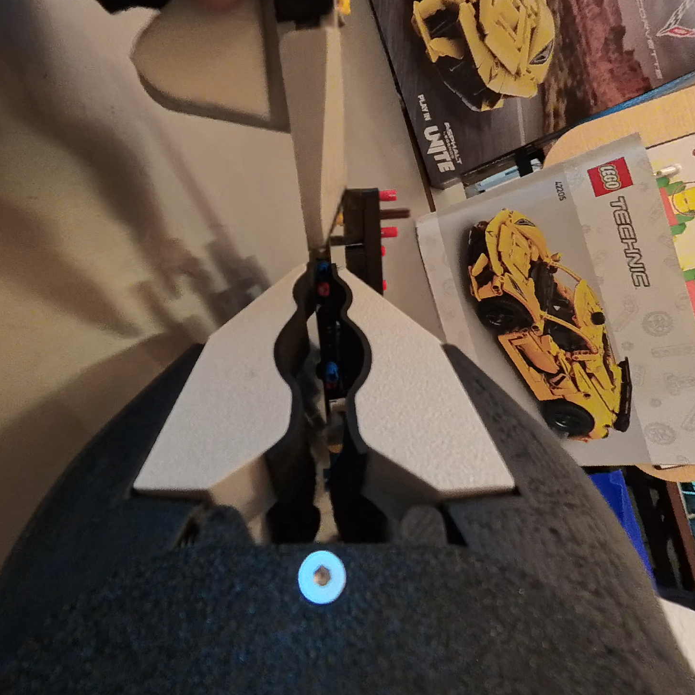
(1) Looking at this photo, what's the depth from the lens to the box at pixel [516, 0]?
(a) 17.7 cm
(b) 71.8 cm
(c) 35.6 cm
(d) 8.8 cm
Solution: (c) 35.6 cm
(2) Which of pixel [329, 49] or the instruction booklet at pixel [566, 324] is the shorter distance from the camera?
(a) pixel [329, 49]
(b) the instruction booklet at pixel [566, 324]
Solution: (a) pixel [329, 49]
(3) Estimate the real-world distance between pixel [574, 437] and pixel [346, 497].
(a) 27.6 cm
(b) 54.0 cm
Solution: (a) 27.6 cm
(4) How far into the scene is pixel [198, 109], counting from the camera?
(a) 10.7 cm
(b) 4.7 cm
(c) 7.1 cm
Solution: (a) 10.7 cm
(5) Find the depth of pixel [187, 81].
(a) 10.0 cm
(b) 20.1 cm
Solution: (a) 10.0 cm
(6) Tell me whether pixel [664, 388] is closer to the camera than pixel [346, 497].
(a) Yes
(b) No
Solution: (b) No
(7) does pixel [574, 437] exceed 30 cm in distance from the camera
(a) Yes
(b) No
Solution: (a) Yes
